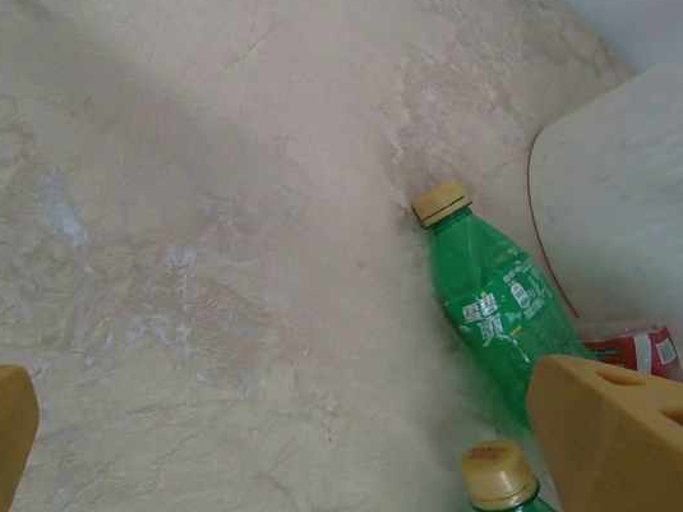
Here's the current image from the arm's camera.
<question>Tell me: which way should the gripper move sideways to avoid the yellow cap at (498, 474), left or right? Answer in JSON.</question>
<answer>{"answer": "left"}</answer>
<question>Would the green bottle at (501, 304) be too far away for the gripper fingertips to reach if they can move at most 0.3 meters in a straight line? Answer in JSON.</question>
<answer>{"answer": false}</answer>
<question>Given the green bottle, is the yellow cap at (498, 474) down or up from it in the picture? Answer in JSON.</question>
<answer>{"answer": "down"}</answer>
